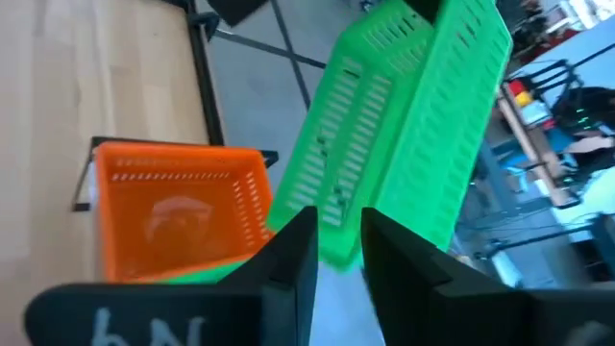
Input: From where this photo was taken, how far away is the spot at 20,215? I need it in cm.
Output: Around 35.6 cm.
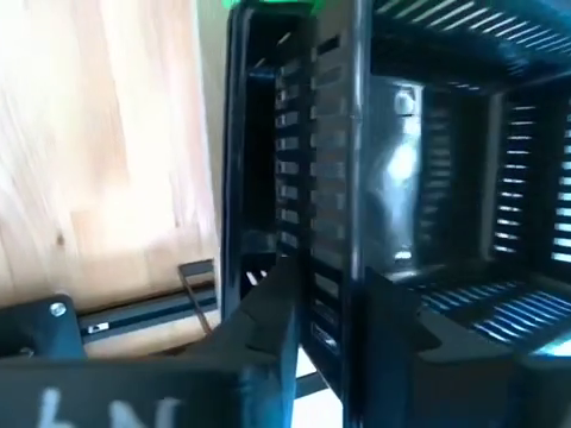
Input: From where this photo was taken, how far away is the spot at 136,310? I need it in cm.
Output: Around 31.3 cm.
